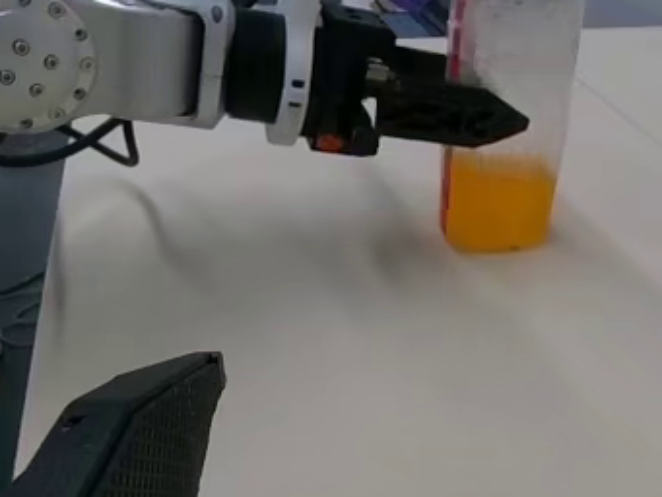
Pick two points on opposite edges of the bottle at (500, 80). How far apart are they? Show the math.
Physical span ≈ 5.6 cm
Opposite edges: (449, 74), (568, 89)
Span in the image = sqrt((568 - 449)^2 + (89 - 74)^2) = 120 px
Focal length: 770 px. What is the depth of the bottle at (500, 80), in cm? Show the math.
Distance from the camera = focal length * physical span / span in the image = 770 * 5.6 / 120 = 35.9 cm
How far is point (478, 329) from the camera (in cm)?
35.4
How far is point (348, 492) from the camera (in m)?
0.28
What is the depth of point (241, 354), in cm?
33.2
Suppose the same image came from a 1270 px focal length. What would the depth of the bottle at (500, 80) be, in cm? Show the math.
Distance from the camera = focal length * physical span / span in the image = 1270 * 5.6 / 120 = 59.3 cm
